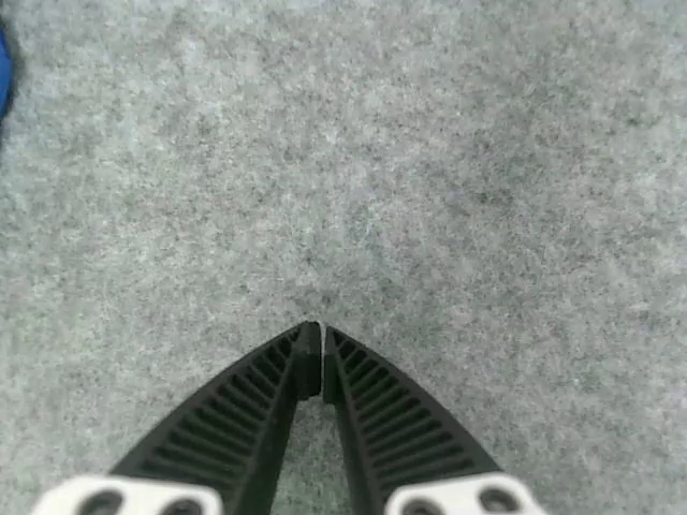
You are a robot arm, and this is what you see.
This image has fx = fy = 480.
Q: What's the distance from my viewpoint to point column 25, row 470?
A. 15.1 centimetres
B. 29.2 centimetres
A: A
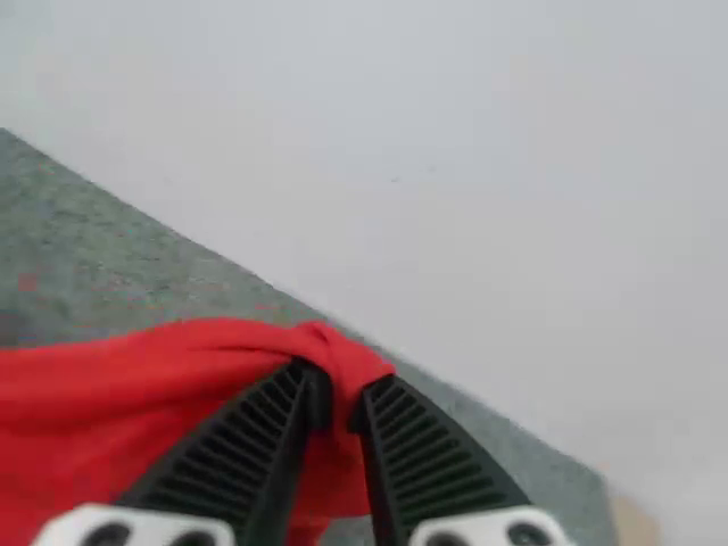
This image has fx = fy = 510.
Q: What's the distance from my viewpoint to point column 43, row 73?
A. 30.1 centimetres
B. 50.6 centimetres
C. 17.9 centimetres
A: A
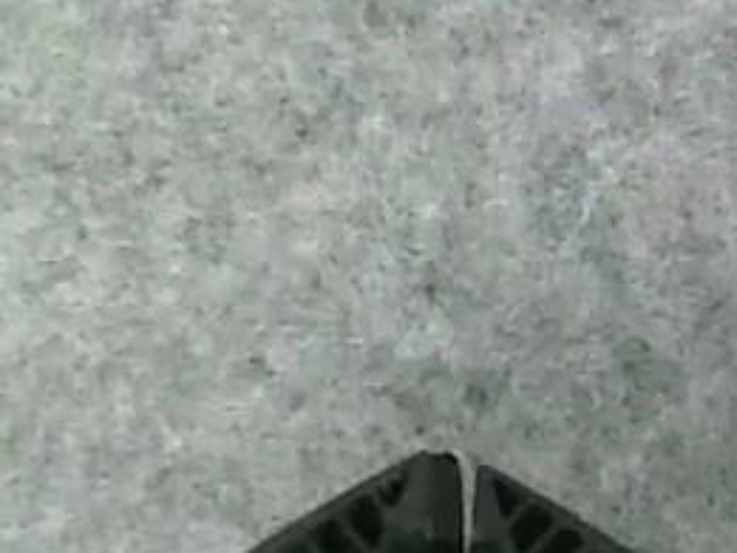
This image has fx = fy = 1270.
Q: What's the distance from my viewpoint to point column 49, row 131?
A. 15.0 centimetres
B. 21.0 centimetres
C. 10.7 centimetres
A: A
